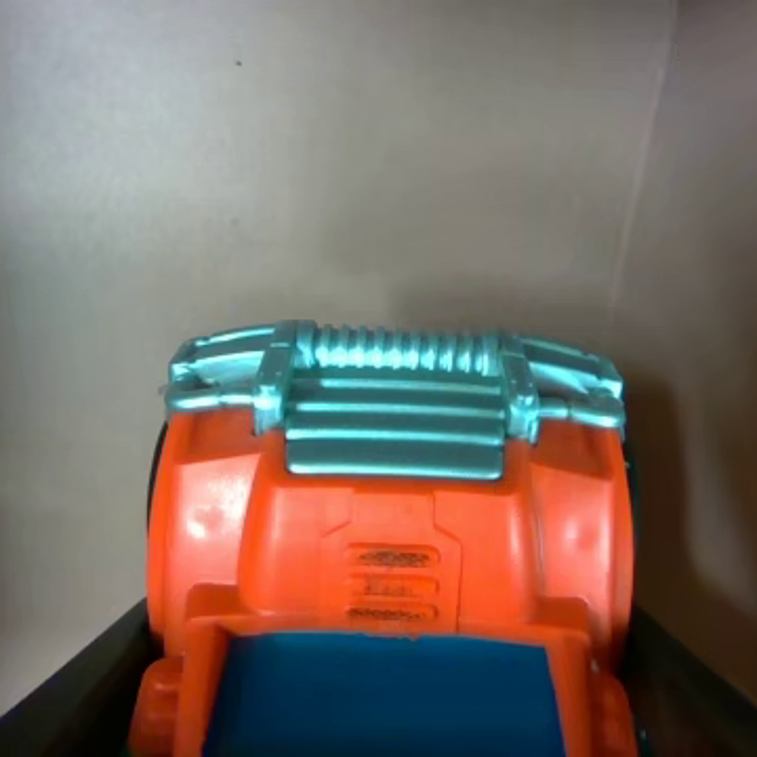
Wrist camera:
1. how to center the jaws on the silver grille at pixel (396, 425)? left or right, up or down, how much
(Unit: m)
0.00 meters left and 0.03 meters up in the end effector's frame.
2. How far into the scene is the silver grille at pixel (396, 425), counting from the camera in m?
It's about 0.08 meters away.
